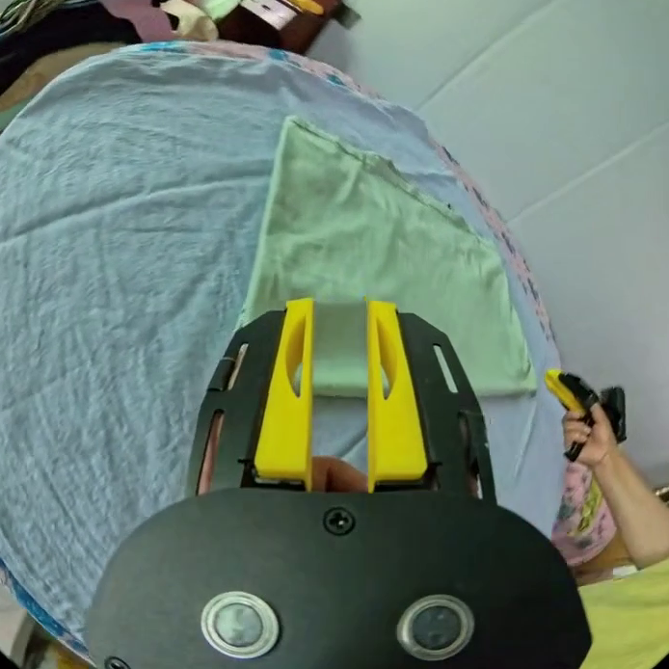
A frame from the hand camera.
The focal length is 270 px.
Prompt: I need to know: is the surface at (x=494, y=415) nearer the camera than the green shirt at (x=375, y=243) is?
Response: No

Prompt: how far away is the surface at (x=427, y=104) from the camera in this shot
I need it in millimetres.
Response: About 793 millimetres

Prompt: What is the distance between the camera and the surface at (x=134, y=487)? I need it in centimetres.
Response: About 13.5 centimetres

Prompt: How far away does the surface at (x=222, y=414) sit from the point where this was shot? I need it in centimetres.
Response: About 7.8 centimetres

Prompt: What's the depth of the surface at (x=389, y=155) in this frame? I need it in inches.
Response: About 19.0 inches

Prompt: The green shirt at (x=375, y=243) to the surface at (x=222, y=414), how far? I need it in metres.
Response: About 0.289 metres

